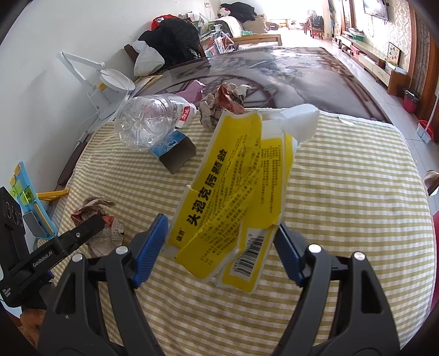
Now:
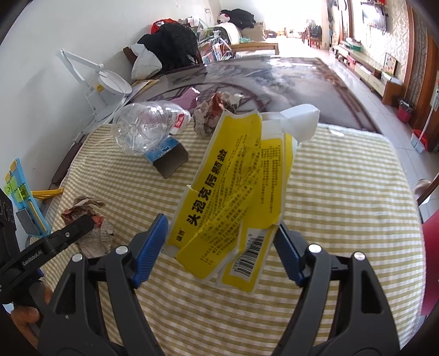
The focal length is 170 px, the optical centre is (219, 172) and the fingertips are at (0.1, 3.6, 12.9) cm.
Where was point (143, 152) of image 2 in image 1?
[148, 147]
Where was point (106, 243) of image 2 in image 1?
[117, 242]
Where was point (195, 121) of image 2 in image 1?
[201, 113]
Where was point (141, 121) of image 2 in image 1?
[145, 115]
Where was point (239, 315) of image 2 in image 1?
[252, 314]
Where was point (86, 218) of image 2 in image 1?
[96, 218]
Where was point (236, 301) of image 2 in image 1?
[249, 300]
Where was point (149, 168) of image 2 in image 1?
[156, 164]
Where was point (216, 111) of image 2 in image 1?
[223, 102]
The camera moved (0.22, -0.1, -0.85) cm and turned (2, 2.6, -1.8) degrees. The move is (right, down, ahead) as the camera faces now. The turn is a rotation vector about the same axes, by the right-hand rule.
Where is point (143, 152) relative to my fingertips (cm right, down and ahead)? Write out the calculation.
Match in image 1: (148, 147)
Lens distortion: small
Corrected for the turn = (148, 147) rotated by (-2, -2.6, 1.8) degrees = (140, 150)
Disparity in x = 140 − 143 = -3 px, too small to triangulate
Depth by eye ≈ 17.6 cm
Right of the camera ≈ -8.6 cm
Down from the camera ≈ -2.2 cm
From the fingertips = (right, down, depth) − fingertips = (-8.6, -2.2, 17.6) − (0.1, 3.6, 12.9) = (-8.7, -5.8, 4.7) cm
If I closed now, would that point be between the fingertips? no
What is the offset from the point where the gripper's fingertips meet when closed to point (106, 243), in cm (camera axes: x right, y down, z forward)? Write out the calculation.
Match in image 1: (117, 242)
Lens distortion: too large to triangulate
Depth by eye ≈ 15.2 cm
Right of the camera ≈ -13.1 cm
Down from the camera ≈ 8.2 cm
From the fingertips = (right, down, depth) − fingertips = (-13.1, 8.2, 15.2) − (0.1, 3.6, 12.9) = (-13.2, 4.6, 2.3) cm
If I closed now, would that point be between the fingertips? no
